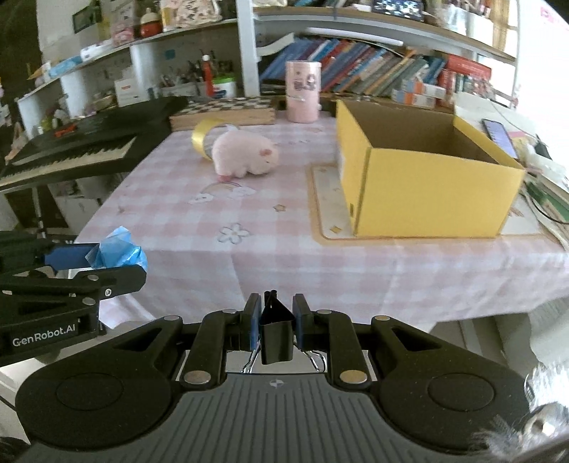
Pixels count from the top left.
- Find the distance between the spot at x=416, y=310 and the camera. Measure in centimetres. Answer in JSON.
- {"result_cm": 36.1}
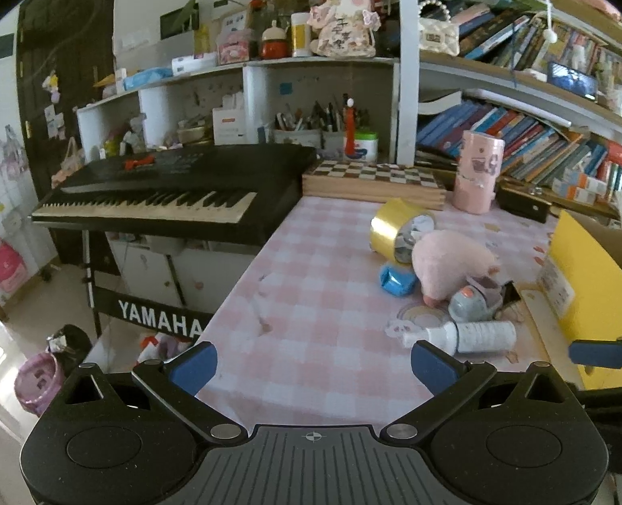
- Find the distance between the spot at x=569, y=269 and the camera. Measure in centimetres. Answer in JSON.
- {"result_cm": 27.1}
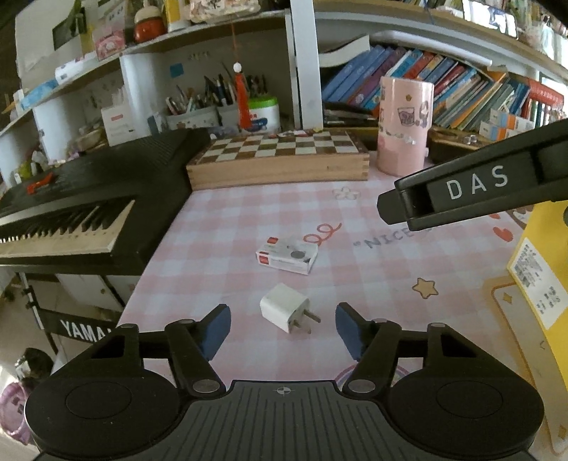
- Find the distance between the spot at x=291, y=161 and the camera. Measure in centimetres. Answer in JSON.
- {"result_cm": 38.1}
